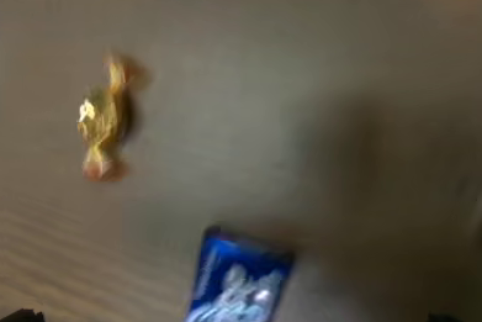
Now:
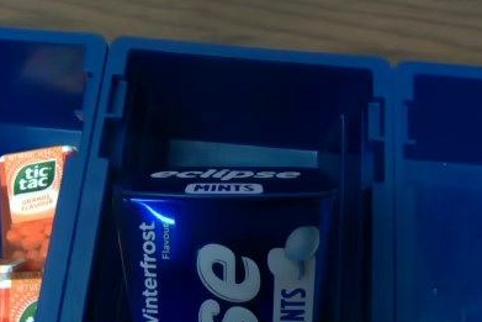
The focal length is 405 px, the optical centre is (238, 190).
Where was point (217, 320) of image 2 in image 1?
moved
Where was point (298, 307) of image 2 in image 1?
moved
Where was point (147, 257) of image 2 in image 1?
moved
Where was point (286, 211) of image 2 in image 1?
moved
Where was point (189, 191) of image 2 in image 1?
moved
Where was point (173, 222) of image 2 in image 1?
moved
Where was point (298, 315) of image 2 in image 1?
moved
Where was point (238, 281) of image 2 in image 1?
moved
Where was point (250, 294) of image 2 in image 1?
moved
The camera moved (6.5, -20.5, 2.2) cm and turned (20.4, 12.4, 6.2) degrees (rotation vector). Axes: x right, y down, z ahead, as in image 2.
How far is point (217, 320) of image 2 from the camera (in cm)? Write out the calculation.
In image 1: it moved, so can't triangulate
Depth: about 6.4 cm
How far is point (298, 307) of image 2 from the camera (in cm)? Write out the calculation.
In image 1: it moved, so can't triangulate
Depth: about 6.4 cm
